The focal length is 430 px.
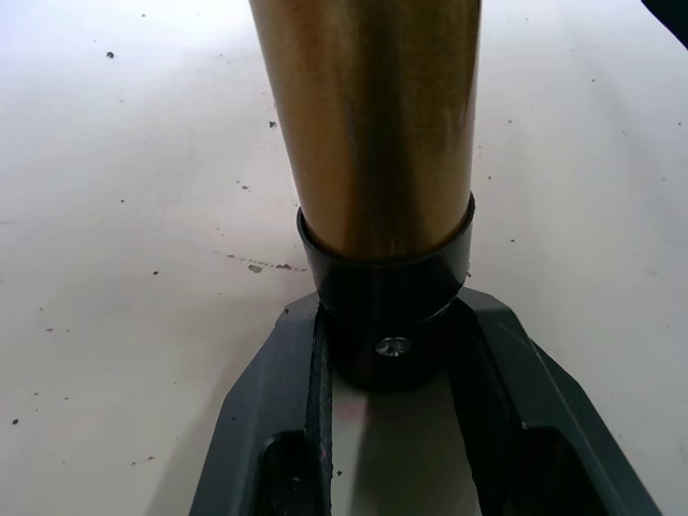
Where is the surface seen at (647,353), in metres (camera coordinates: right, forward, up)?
(0.071, 0.099, -0.022)

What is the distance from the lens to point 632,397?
3.64 inches

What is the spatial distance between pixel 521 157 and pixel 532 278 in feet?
0.184

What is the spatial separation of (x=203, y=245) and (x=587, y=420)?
0.339 feet

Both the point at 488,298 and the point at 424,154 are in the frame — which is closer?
the point at 424,154

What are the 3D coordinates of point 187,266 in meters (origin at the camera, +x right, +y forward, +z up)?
(-0.044, 0.121, -0.002)

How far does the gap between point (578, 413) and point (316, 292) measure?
0.161ft

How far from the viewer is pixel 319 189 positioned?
0.060 m

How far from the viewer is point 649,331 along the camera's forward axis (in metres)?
0.103

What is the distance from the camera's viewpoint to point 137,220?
0.134 m

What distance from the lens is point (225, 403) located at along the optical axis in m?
0.064

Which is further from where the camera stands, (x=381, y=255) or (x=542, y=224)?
(x=542, y=224)

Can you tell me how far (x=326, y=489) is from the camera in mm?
67

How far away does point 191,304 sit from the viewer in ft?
0.369

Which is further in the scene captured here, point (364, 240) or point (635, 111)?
point (635, 111)

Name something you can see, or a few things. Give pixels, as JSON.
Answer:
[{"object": "gold barrel", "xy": [370, 119]}]

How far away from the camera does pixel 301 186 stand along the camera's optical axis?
6.3 centimetres

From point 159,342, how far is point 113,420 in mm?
20
